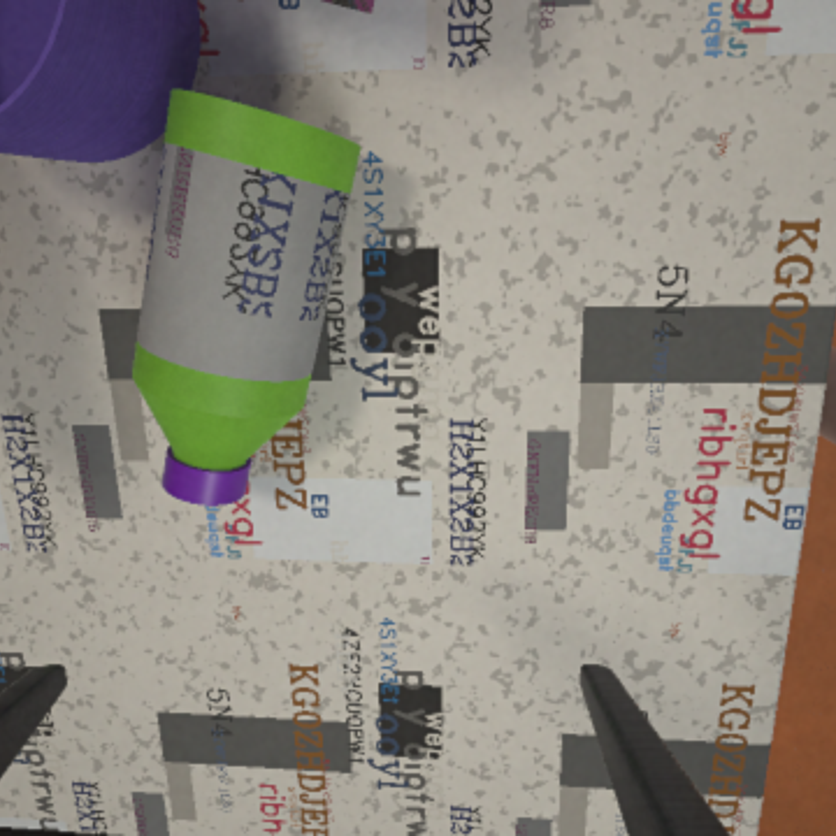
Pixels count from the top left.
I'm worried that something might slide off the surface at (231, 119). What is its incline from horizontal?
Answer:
2 deg
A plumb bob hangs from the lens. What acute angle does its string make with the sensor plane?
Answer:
73 deg
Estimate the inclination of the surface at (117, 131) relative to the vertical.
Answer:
2 deg
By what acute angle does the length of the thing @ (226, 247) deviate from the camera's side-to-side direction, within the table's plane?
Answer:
75 deg
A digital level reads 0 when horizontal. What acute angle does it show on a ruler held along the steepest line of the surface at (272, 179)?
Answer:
26 deg
